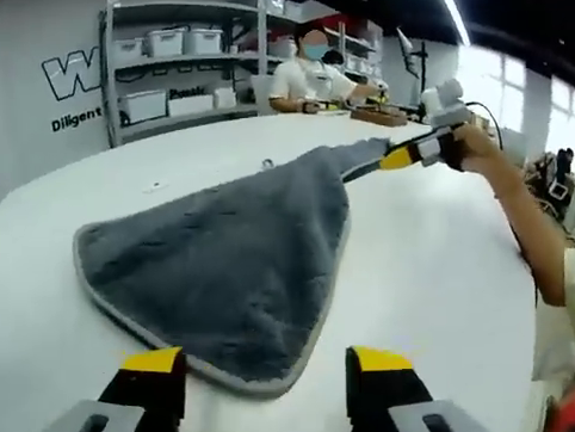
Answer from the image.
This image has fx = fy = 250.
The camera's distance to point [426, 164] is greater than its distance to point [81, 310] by 17.6 cm.
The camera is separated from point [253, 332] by 16.7 cm.
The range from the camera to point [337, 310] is 19.6 cm.
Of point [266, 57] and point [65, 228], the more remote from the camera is point [266, 57].
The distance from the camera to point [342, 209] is 30.9 cm.
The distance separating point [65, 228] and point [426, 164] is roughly 57.5 cm.
